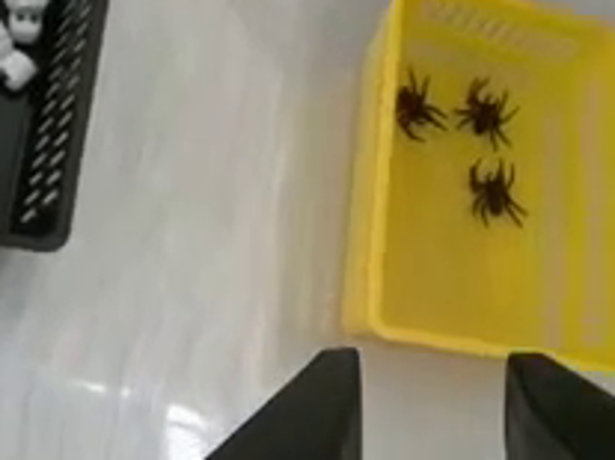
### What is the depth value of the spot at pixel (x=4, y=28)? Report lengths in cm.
35.3 cm.

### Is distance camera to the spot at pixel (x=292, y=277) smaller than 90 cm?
Yes.

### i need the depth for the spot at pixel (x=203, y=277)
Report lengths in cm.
37.3 cm.

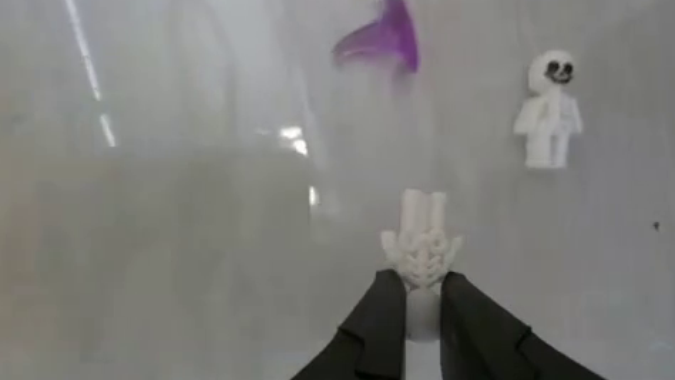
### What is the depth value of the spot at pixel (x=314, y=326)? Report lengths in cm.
13.0 cm.

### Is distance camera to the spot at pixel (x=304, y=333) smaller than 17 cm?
Yes.

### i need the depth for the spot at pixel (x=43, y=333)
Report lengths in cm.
11.8 cm.

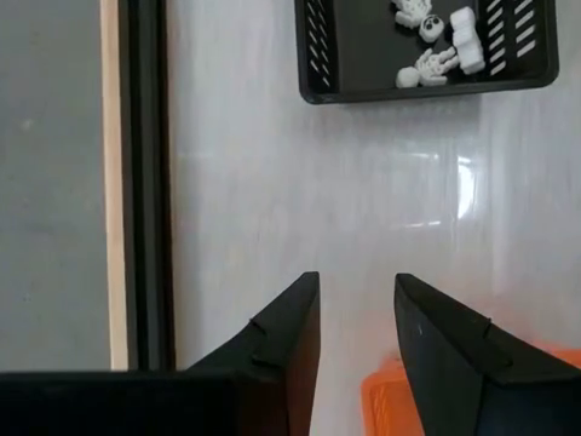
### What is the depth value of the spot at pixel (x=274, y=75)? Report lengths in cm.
23.6 cm.

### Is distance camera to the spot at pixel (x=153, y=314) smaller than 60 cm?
Yes.

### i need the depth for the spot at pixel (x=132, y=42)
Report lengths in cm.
24.1 cm.

